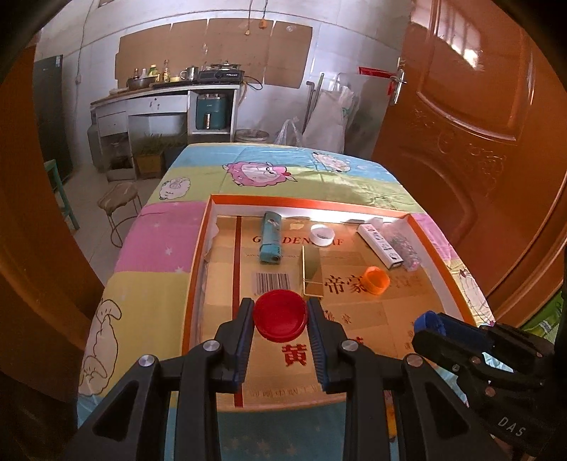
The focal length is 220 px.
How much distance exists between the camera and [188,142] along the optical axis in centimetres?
138.9

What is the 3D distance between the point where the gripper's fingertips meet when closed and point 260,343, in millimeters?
59

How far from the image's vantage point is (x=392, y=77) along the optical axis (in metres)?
0.630

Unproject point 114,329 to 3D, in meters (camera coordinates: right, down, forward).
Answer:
(-0.149, 0.073, 0.142)

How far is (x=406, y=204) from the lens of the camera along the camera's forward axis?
407mm

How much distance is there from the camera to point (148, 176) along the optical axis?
4.850ft

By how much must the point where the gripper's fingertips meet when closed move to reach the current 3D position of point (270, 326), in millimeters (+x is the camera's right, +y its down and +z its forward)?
(-6, 7, -19)

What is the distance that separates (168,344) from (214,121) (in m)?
1.627

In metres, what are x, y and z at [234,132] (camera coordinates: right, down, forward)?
(-0.361, -0.878, 1.455)

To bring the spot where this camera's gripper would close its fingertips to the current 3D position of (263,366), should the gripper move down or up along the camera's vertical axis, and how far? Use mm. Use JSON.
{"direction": "down", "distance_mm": 58}

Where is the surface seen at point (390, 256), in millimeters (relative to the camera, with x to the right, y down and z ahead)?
(135, 11, 246)

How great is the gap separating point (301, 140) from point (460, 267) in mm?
1266

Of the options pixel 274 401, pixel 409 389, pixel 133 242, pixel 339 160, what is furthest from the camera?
pixel 339 160

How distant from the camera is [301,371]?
15.5 cm

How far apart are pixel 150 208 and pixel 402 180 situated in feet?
2.883

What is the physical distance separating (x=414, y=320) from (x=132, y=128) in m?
1.926

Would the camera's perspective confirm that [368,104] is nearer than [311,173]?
No

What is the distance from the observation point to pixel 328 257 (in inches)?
9.63

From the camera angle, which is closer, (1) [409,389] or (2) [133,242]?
(1) [409,389]

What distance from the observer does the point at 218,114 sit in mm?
1327

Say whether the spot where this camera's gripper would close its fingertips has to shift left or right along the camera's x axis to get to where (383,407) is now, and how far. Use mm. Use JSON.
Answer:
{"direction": "right", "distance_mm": 30}

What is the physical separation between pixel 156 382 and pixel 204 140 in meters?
1.710

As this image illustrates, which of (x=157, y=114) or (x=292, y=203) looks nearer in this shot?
(x=292, y=203)

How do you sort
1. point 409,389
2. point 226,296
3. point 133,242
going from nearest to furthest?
point 409,389 → point 226,296 → point 133,242

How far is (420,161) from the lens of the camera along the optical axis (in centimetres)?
65.2

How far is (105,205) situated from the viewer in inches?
31.99

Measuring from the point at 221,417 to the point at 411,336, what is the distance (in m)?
0.195
